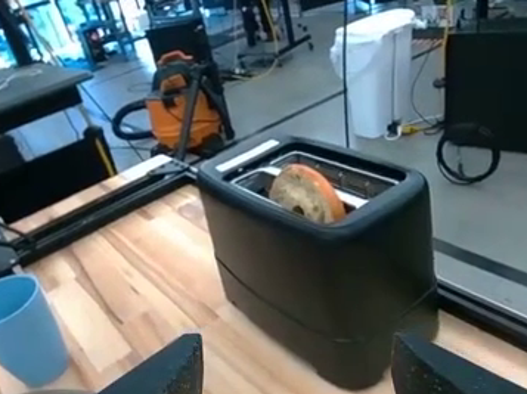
> To drag the bagel across to the black toaster, does it go up or down in the image? Format: JSON
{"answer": "down"}
> is the bagel on the right or left of the robot hand in this shot? Format: JSON
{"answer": "right"}
> Does the black toaster have to be pushed rightward to align with the gripper, assuming the gripper remains in place? Format: JSON
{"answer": false}
> Would the fingertips end up short of the black toaster if the gripper moved forward exactly 50 centimetres? Format: JSON
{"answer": false}
